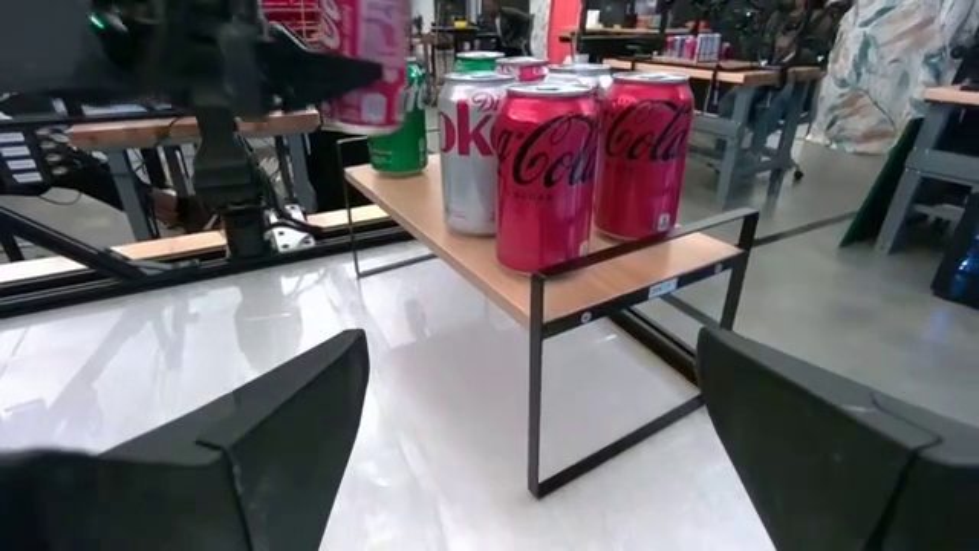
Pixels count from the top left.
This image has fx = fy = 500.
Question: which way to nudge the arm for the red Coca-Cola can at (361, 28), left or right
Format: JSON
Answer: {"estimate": "left"}

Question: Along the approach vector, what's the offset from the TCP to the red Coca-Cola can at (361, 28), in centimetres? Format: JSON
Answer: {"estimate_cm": 28.2}

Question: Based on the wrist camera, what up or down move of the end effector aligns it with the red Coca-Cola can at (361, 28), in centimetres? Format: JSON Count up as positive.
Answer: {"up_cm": 9.7}

